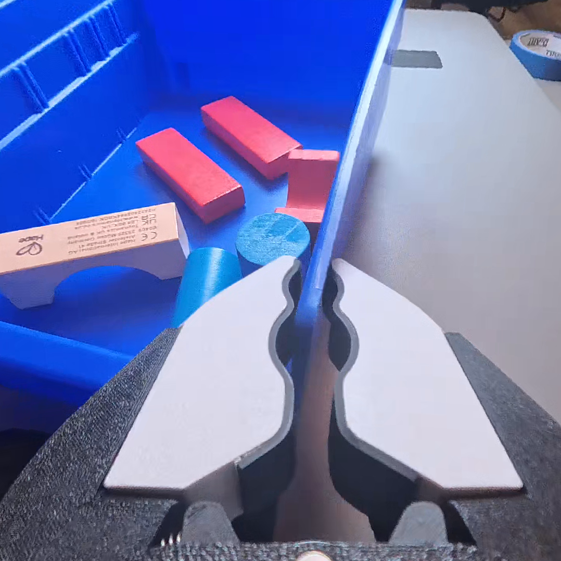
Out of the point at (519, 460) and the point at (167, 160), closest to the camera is the point at (519, 460).
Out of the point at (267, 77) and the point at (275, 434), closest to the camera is the point at (275, 434).
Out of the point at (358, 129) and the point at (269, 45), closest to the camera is the point at (358, 129).
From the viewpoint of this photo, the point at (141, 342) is 8.5 inches away.
